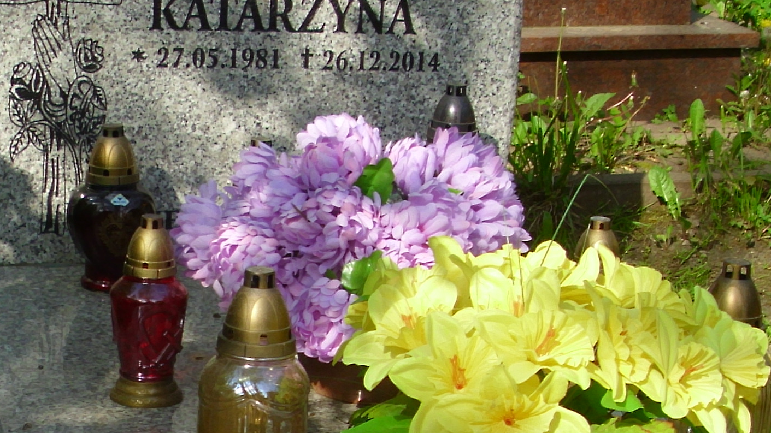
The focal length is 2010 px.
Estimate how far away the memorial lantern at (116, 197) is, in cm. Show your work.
Edges: (118, 125), (96, 290)
True size ≈ 23.8 cm
Size in the image = √((118 − 96)² + (290 − 125)²) = 166 px
Distance from the camera = focal length × true size / size in the image = 2010 × 23.8 / 166 = 288.2 cm
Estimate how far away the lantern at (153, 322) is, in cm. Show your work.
Edges: (147, 214), (150, 407)
True size ≈ 23.1 cm
Size in the image = √((150 − 147)² + (407 − 214)²) = 193 px
Distance from the camera = focal length × true size / size in the image = 2010 × 23.1 / 193 = 240.6 cm
